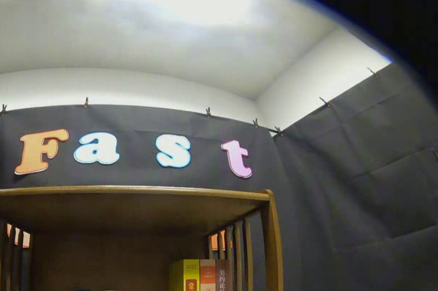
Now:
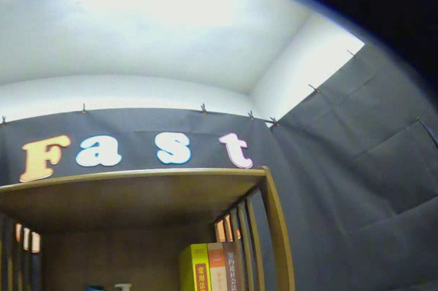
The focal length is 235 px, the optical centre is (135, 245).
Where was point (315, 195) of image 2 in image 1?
[310, 209]
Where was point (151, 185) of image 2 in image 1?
[149, 201]
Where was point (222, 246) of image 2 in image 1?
[215, 263]
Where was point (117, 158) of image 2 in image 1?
[115, 156]
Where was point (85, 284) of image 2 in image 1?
[74, 288]
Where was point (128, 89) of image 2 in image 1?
[133, 87]
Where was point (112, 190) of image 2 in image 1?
[108, 201]
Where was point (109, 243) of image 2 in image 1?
[100, 247]
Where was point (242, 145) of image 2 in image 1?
[243, 153]
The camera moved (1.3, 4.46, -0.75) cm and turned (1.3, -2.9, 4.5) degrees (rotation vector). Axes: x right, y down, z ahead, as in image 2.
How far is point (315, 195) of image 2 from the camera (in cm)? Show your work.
Match in image 1: (310, 209)
Lens distortion: too large to triangulate
Estimated depth ~ 135.5 cm
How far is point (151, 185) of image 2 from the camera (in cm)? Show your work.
Match in image 1: (149, 201)
Lens distortion: too large to triangulate
Estimated depth ~ 47.4 cm
